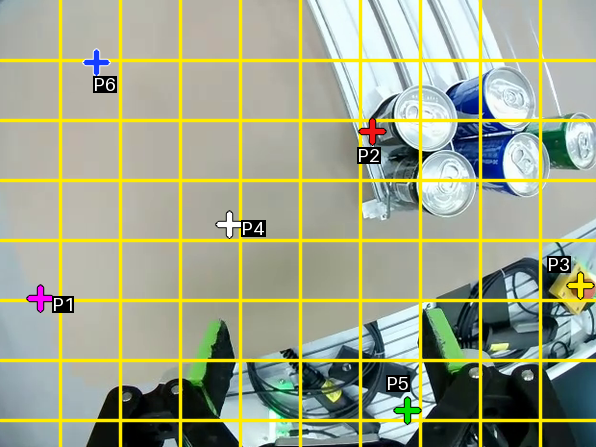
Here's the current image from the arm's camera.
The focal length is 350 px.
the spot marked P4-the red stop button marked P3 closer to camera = spot marked P4
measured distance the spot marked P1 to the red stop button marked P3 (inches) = 34.2
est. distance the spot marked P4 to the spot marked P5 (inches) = 19.9
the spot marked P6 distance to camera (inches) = 13.7
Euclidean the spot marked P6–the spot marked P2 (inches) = 13.4
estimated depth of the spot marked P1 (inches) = 15.5
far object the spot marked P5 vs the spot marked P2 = spot marked P5
